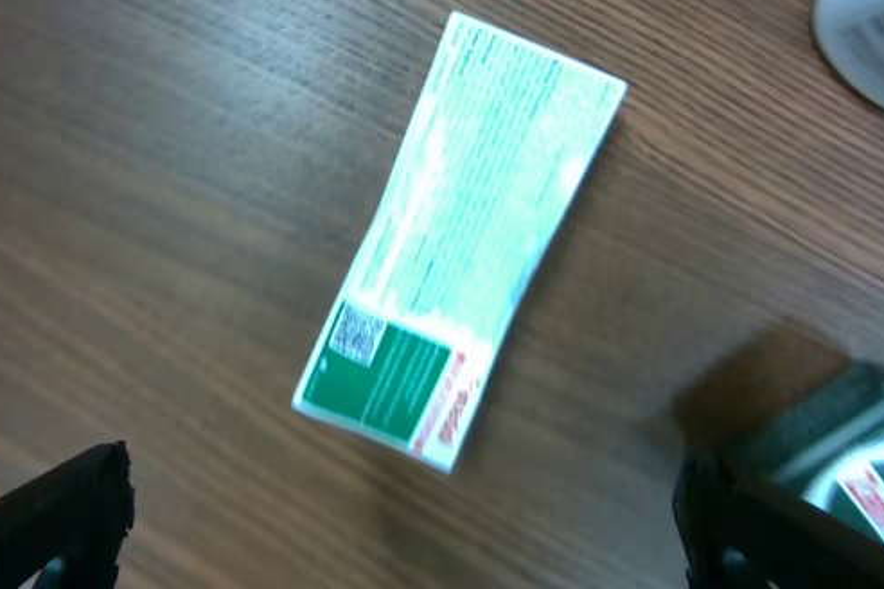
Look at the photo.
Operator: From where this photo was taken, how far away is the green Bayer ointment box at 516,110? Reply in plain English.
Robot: Seen from the camera, the green Bayer ointment box at 516,110 lies at a depth of 15.8 cm.
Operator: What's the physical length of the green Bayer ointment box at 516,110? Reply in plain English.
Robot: In the real world, the longest dimension of the green Bayer ointment box at 516,110 is about 11.9 cm.
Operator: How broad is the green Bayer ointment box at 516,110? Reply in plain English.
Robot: Measured across, the green Bayer ointment box at 516,110 comes to 4.6 cm.
